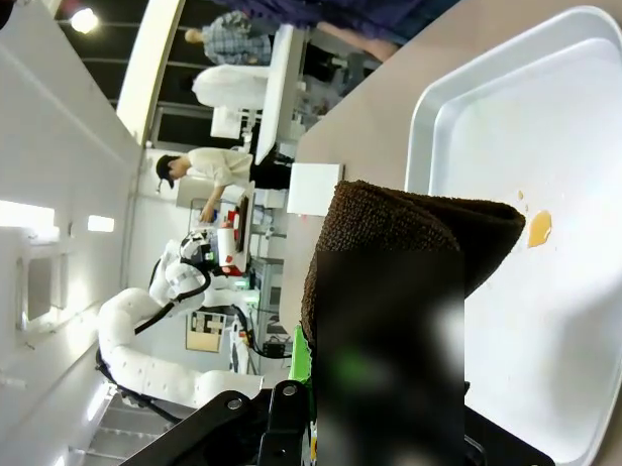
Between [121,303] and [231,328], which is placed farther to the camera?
[231,328]

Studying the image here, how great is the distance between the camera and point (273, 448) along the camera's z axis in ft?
0.254

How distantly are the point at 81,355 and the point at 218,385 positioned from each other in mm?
3637

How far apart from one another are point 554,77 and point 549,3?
8.0 centimetres

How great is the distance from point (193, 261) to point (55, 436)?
10.069 ft

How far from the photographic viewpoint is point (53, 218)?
9.035 feet

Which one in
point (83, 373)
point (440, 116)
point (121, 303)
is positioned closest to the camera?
point (440, 116)

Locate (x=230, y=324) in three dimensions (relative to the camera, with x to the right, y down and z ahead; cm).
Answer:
(-68.8, 78.2, 306.3)

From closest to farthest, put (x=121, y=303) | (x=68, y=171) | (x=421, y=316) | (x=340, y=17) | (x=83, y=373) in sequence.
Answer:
(x=421, y=316)
(x=340, y=17)
(x=121, y=303)
(x=68, y=171)
(x=83, y=373)

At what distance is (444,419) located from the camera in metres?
0.084

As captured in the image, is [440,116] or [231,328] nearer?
[440,116]

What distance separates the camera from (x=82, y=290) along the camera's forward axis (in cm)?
353.9

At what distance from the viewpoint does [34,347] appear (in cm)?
240.0

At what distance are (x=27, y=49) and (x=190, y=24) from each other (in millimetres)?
3397

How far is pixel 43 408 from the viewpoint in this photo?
2.429 meters

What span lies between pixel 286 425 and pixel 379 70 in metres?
0.645

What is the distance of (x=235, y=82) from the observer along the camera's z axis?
3125 mm

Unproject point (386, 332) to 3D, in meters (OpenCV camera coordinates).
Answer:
(0.020, 0.027, 0.096)

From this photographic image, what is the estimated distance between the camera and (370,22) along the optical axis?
628 mm

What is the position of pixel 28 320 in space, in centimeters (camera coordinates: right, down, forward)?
(-230.1, 70.4, 233.1)

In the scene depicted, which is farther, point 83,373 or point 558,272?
point 83,373

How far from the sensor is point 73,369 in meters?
3.243

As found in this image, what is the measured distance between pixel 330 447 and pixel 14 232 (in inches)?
116.92
